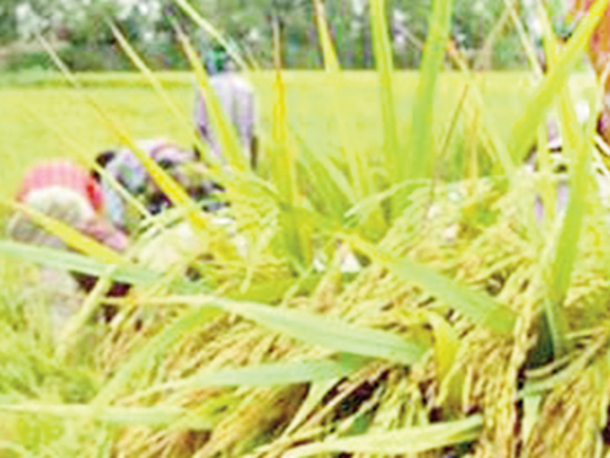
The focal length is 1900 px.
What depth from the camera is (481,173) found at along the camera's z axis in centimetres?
110

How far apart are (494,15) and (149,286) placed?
242mm

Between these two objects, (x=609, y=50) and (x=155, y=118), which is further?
(x=155, y=118)

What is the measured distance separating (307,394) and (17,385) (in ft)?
9.30

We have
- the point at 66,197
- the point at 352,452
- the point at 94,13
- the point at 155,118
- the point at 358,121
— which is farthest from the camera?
the point at 155,118

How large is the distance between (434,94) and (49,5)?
1.50 m

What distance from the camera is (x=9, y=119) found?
401 inches

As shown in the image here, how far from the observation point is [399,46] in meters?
1.07

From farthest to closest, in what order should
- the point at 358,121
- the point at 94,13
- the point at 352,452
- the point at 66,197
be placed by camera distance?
the point at 66,197 > the point at 94,13 > the point at 358,121 > the point at 352,452

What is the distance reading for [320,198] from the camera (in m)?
0.97

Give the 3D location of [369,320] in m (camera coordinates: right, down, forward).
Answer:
(0.03, 0.04, 0.86)

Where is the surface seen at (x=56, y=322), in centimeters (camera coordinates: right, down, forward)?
(-52, 20, 404)

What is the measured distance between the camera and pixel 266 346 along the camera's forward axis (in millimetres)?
889

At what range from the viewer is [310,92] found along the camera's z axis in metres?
1.11

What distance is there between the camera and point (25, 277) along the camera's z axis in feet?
14.6

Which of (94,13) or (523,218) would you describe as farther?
(94,13)

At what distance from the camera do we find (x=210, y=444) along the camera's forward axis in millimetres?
870

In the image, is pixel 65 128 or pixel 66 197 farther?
pixel 66 197

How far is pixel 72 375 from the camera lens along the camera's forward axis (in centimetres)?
352

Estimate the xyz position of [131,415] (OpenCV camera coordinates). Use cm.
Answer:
(-8, 9, 90)

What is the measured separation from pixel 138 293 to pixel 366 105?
8.9 inches

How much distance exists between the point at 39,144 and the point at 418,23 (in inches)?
285

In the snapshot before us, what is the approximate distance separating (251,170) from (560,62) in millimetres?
207
